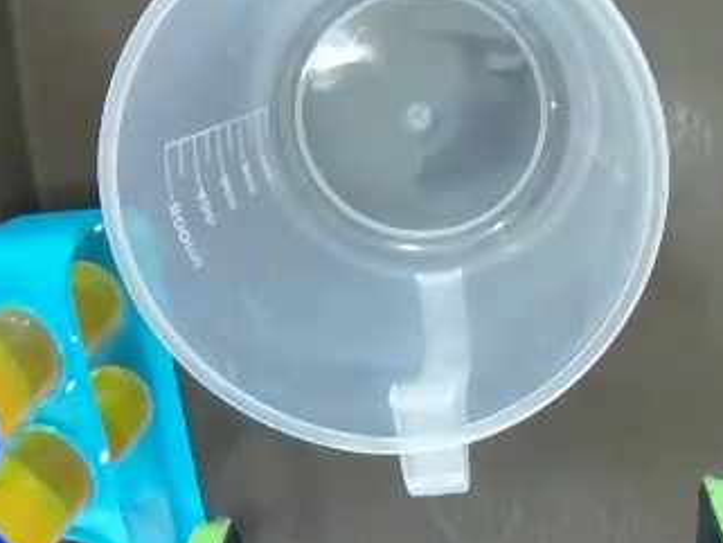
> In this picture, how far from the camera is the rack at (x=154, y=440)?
About 25.9 centimeters
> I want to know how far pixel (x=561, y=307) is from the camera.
About 15.7 centimeters
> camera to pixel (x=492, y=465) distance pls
About 26.9 centimeters
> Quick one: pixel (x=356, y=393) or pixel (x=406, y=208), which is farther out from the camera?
Pixel (x=406, y=208)
